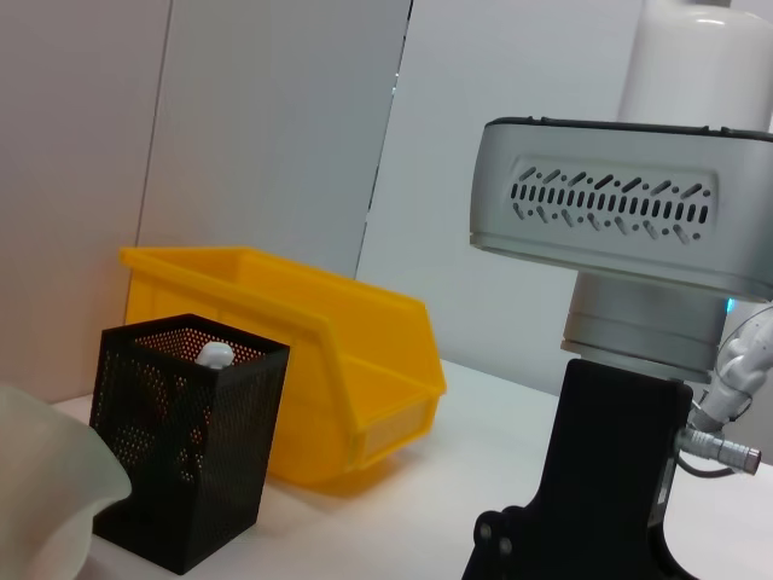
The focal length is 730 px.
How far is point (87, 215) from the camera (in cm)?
52.0
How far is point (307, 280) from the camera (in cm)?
60.5
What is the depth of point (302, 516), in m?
0.455
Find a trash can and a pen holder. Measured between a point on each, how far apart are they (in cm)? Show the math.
Trash can: pixel (327, 364), depth ~ 45.6 cm
Pen holder: pixel (182, 448), depth ~ 36.2 cm
Difference across the image ~ 7.2 cm
Depth difference = 45.6 - 36.2 = 9.4 cm
Distance = sqrt(difference across the image**2 + depth difference**2) = sqrt(7.2**2 + 9.4**2) = 11.8 cm
